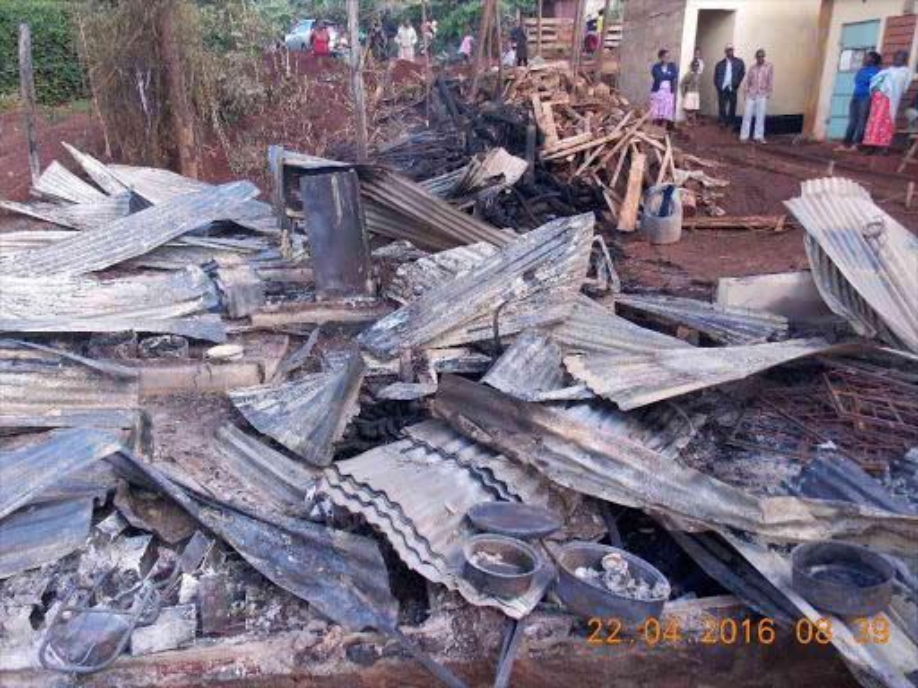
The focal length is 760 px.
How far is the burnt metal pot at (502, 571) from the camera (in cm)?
305.7
